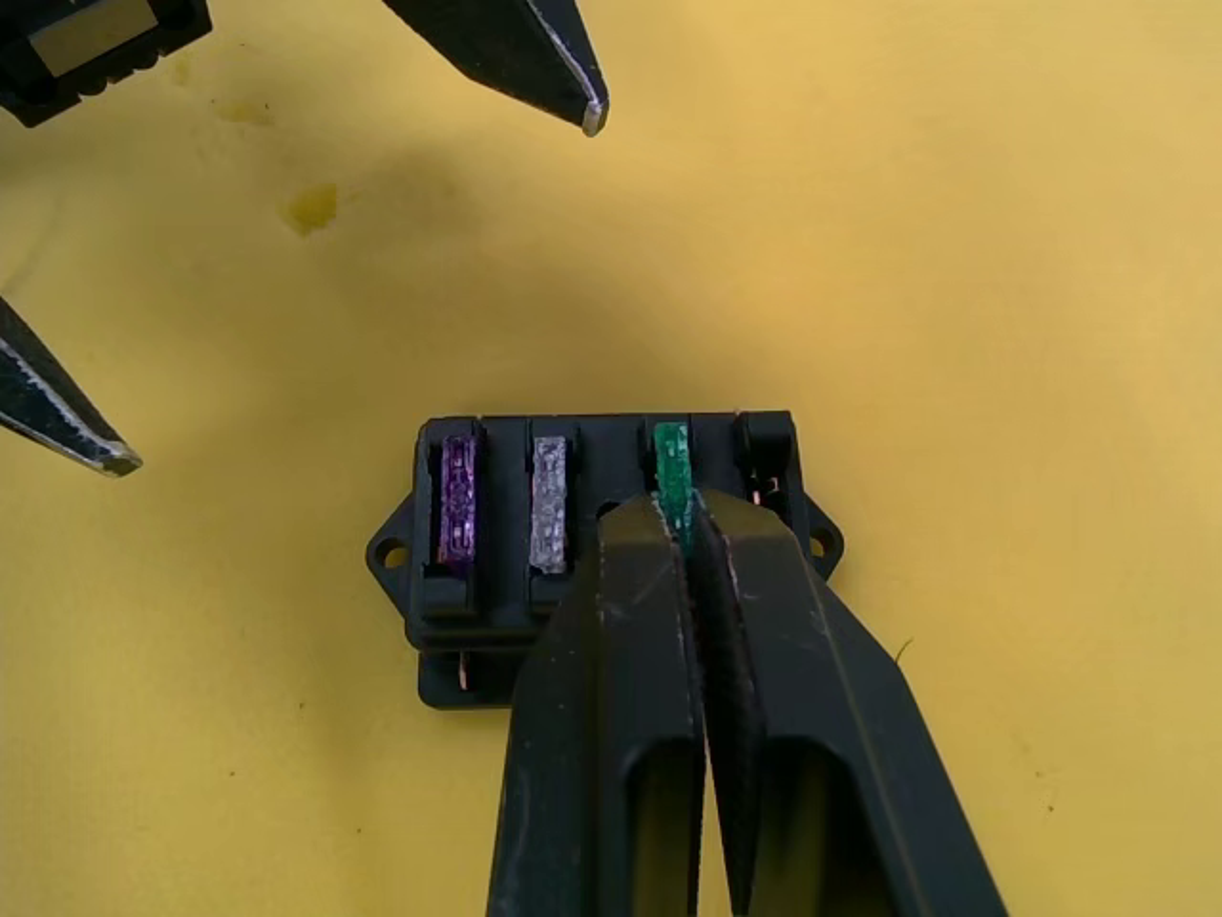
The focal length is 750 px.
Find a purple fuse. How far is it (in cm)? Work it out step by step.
Position in the image: (455, 535)
Opposite edges: (456, 436), (456, 570)
Apparent size = 570 - 436 = 134 px
Actual size ≈ 2.2 cm
Distance from the camera = focal length × actual size / apparent size = 750 × 2.2 / 134 = 12.3 cm
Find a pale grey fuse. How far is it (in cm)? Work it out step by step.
Position in the image: (548, 488)
Opposite edges: (547, 438), (547, 572)
Apparent size = 572 - 438 = 134 px
Actual size ≈ 2.2 cm
Distance from the camera = focal length × actual size / apparent size = 750 × 2.2 / 134 = 12.3 cm
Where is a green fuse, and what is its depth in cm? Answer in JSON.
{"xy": [673, 449], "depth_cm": 10.9}
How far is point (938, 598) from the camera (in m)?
0.137
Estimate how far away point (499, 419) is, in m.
0.129
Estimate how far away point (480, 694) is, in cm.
12.3
